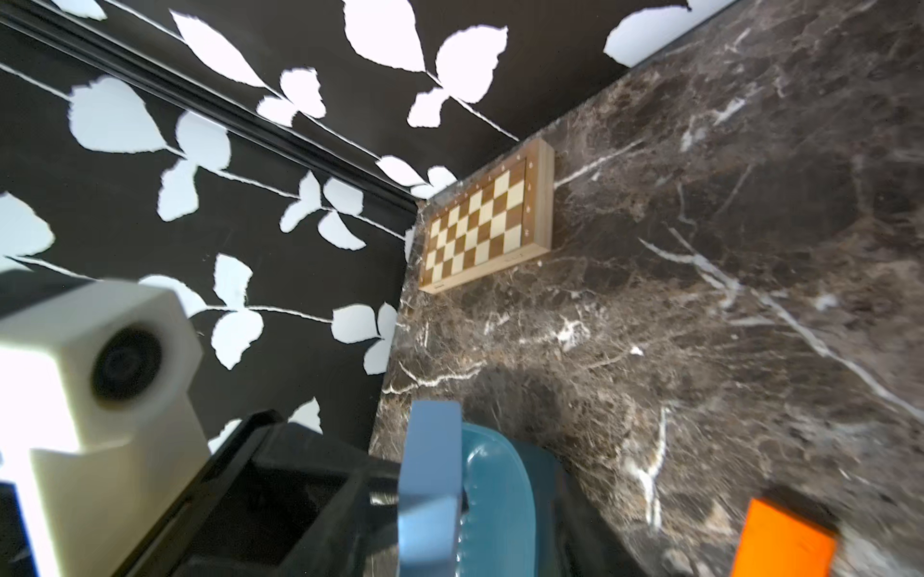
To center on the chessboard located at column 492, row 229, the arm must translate right.
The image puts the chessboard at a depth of 15.1 inches.
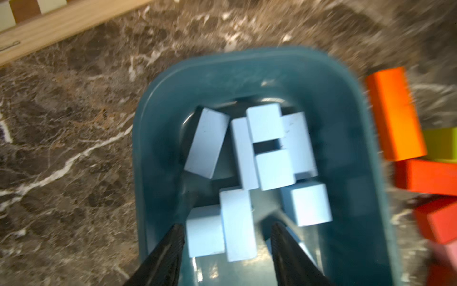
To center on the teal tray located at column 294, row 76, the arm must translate right.
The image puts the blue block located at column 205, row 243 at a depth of 5.4 inches.
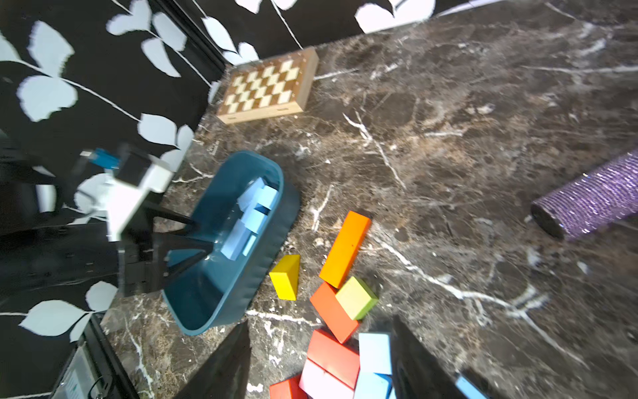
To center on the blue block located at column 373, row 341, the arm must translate right.
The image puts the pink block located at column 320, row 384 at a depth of 9.4 inches.
